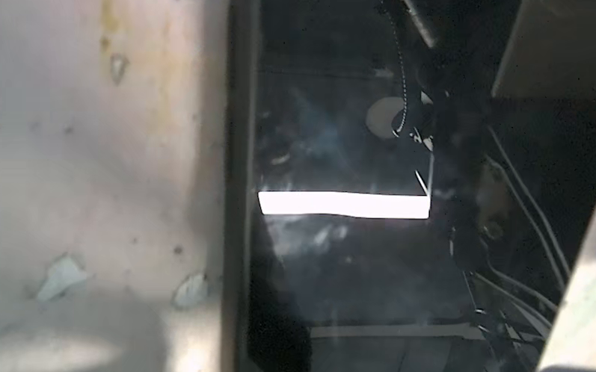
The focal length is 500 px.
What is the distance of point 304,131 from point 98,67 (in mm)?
32

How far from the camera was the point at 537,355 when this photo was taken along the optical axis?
12.7 cm

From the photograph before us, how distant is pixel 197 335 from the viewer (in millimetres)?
98

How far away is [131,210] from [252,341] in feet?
0.104

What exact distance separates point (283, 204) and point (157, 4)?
3.5 centimetres

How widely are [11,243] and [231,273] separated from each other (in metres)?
0.036

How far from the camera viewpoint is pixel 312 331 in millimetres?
96

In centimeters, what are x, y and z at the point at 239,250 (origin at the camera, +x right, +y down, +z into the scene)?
(-1.0, 1.0, 8.6)

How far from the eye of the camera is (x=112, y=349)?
3.54 inches

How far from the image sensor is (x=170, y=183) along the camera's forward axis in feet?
0.260

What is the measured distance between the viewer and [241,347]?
0.094m

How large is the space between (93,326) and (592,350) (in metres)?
0.161

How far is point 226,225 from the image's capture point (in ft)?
0.288

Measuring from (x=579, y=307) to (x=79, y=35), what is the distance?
0.513ft

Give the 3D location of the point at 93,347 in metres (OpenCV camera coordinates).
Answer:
(-0.036, 0.026, 0.088)

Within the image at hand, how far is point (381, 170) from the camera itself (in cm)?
8.6

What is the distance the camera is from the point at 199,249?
0.088 meters

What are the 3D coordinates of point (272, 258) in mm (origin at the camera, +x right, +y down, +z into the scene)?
(-5, 11, 86)
